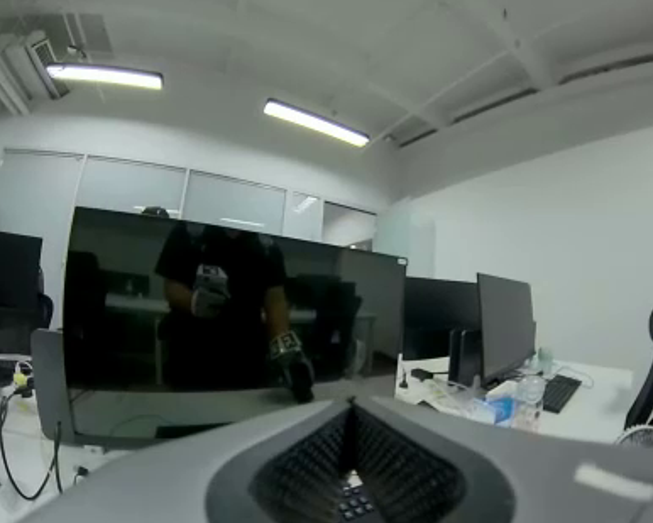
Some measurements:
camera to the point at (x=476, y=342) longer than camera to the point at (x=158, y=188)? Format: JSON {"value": false}
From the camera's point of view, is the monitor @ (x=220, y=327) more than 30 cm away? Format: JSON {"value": true}
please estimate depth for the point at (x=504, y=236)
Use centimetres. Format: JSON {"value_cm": 221}
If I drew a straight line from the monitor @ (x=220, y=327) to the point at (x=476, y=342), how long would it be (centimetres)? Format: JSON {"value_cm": 96}
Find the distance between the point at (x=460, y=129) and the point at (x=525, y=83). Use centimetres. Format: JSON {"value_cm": 98}
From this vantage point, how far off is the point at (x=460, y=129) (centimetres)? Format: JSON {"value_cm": 288}
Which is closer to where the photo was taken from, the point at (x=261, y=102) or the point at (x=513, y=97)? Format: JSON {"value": "point at (x=513, y=97)"}
